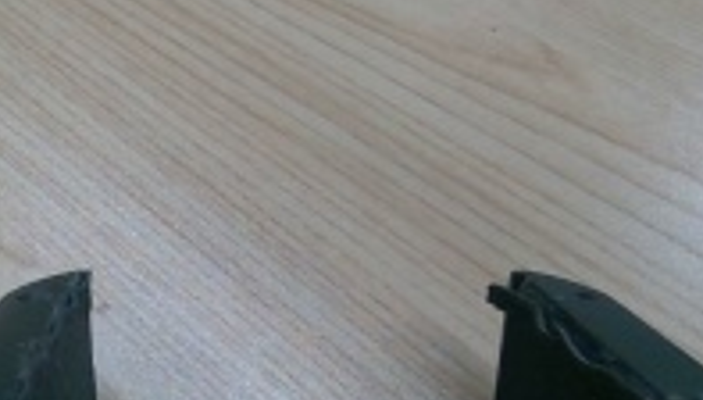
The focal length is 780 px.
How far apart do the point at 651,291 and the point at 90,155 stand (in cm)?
9.3

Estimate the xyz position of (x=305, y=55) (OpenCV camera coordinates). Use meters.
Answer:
(-0.009, -0.027, 0.150)

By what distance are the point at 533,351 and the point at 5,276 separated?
0.08 metres

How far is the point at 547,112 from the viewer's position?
147mm

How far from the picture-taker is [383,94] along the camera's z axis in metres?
0.15

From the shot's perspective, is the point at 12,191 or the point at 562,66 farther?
the point at 562,66

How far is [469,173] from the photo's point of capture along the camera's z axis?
13.7 centimetres

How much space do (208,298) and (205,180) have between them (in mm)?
23

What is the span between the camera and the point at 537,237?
130 millimetres

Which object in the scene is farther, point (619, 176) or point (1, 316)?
point (619, 176)

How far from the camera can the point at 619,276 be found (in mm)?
127

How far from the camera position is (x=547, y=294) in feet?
0.29

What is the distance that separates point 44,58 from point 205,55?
0.03m

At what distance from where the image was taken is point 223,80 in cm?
14.4

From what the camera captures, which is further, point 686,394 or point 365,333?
point 365,333

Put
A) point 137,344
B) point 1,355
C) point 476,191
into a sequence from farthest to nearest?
point 476,191 → point 137,344 → point 1,355

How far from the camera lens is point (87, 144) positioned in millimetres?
131

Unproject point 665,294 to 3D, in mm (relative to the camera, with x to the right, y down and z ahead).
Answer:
(48, 15, 126)

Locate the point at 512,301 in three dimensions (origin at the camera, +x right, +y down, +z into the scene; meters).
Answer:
(0.018, 0.012, 0.092)

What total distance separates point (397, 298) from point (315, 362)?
0.67 inches

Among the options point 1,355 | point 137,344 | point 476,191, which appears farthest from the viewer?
point 476,191

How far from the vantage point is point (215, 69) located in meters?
0.14
